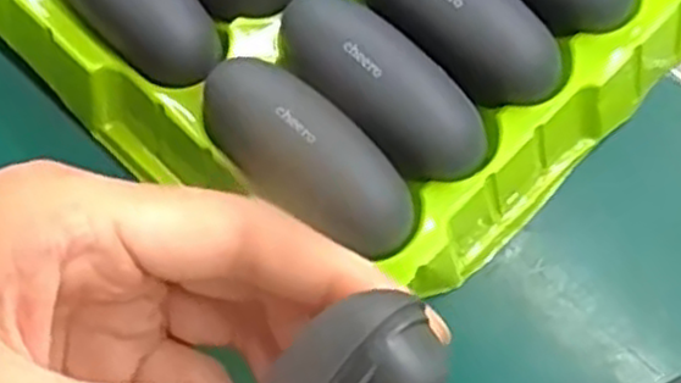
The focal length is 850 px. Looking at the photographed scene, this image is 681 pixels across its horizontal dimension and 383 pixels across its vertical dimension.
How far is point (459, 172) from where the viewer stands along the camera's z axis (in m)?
0.229

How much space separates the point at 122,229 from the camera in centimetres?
16.7

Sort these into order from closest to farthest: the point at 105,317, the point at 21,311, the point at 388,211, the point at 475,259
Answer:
the point at 21,311
the point at 105,317
the point at 388,211
the point at 475,259

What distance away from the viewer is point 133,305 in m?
0.195

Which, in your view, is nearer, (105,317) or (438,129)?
(105,317)

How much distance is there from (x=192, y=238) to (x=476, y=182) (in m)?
0.089

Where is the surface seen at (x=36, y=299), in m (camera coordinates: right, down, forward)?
(-0.058, 0.021, 0.165)

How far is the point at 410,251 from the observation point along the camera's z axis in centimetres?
21.9

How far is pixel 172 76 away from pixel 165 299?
0.072m

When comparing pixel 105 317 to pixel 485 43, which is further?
pixel 485 43

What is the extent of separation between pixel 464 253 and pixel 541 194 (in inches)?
1.21

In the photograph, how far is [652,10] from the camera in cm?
24.2

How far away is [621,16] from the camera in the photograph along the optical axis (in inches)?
9.42

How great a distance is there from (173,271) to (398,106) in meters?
0.077

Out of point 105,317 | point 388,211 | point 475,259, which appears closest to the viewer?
point 105,317

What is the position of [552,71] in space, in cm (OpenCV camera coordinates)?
(5.8, -3.3, 23.1)

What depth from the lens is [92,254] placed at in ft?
0.544

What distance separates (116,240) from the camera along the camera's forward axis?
16.6cm

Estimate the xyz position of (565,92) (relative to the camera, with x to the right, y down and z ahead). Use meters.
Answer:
(0.062, -0.028, 0.235)

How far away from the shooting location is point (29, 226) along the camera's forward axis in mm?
164

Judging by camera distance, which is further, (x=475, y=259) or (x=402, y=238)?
(x=475, y=259)

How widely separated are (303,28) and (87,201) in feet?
0.281
